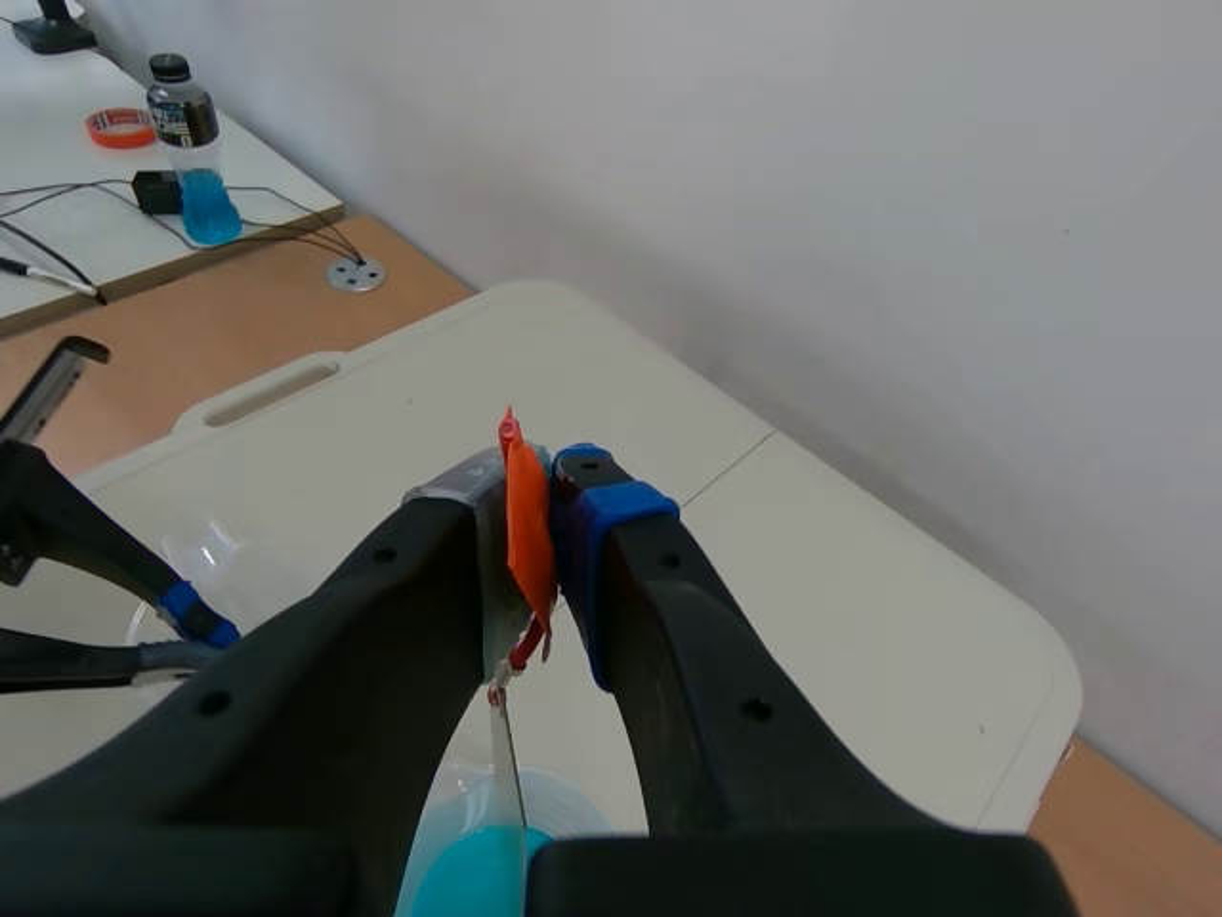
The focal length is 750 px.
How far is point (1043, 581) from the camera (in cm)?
66.2
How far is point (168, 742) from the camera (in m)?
0.059
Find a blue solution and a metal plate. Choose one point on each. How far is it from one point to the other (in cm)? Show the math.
Blue solution: pixel (210, 214), depth ≈ 95.9 cm
Metal plate: pixel (346, 276), depth ≈ 98.5 cm
Offset across the image ≈ 18.5 cm
Depth offset = 98.5 − 95.9 = 2.6 cm
Distance = √(offset across the image² + depth offset²) = √(18.5² + 2.6²) = 18.7 cm
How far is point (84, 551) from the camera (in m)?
0.253
